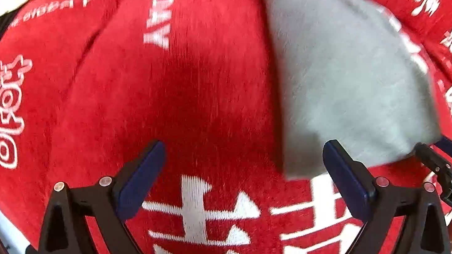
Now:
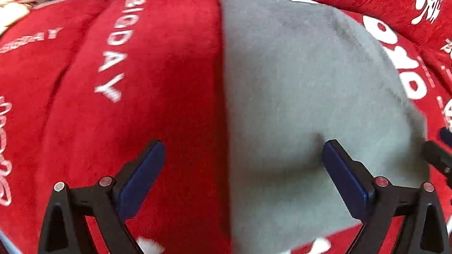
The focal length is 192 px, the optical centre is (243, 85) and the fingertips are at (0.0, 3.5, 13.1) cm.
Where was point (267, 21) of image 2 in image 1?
[303, 2]
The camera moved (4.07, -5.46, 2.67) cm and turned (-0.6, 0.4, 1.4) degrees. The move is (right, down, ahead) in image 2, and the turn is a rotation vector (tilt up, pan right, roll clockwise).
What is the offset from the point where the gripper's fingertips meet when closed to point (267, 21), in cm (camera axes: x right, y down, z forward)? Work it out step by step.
Match in image 1: (303, 2)
Lens distortion: too large to triangulate
Depth ≈ 18.3 cm
Right of the camera ≈ 2.4 cm
Down from the camera ≈ -6.4 cm
Offset = (right, down, depth) - fingertips = (2.4, -6.4, 18.3) - (0.0, 3.5, 13.1) = (2.4, -9.9, 5.2) cm
Would closing now pinch that exact spot? no
